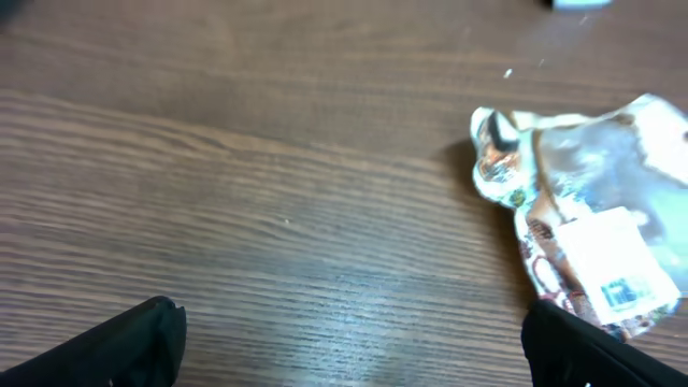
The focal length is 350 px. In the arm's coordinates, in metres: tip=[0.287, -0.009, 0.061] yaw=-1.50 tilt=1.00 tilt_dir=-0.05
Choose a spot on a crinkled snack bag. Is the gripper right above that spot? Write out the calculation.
Crinkled snack bag: at (586, 204)
Going straight down, the gripper lands at: (313, 349)
Gap right in the picture ≈ 0.137 m
Gap up in the picture ≈ 0.071 m
Picture right, in the arm's axes = (cos(yaw), sin(yaw)) = (cos(-1.50), sin(-1.50)) = (0.071, -0.997)
Picture up, in the arm's axes = (-sin(yaw), cos(yaw)) = (0.997, 0.071)
Move = gap right × picture right + gap up × picture up = 0.137 × (0.071, -0.997) + 0.071 × (0.997, 0.071) = (0.081, -0.132) m
Goal = tip + move = (0.287, -0.009) + (0.081, -0.132) = (0.368, -0.141) m
Length of the move = √(0.081² + (-0.132)²) = 0.155 m
Lined up (within 0.02 m)? 0.155 ≥ 0.02, so no
